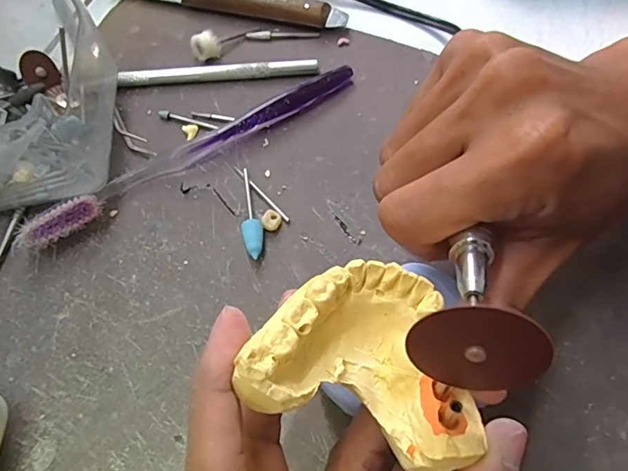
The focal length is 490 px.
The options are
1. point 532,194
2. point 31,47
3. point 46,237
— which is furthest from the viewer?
point 31,47

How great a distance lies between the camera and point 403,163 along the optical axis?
0.168 m

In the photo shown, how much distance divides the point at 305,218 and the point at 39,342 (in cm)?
13.5

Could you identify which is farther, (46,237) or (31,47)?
(31,47)

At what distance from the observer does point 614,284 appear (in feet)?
0.758

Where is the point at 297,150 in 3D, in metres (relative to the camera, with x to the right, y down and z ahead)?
(-0.009, -0.045, 0.259)

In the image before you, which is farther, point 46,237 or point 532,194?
point 46,237

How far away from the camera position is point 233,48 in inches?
11.49

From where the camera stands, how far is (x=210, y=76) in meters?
0.274

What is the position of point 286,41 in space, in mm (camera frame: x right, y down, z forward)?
(-17, -116, 292)

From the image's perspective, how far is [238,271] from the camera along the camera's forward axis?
23.0 cm

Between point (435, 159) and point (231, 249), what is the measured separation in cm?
11.3

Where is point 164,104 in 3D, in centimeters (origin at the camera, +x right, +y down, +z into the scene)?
(-8.5, -7.4, 27.1)

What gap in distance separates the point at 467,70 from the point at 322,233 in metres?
0.103

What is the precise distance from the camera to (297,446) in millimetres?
195

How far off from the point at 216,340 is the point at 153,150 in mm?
157

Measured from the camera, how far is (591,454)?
20.0cm

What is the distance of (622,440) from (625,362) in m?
0.032

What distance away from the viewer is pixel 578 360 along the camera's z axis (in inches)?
8.50

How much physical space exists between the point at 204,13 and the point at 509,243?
0.233 m

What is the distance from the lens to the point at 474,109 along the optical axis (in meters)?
0.152

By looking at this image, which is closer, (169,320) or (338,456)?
(338,456)

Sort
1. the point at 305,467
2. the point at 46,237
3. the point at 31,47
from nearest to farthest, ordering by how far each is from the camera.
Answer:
the point at 305,467 → the point at 46,237 → the point at 31,47
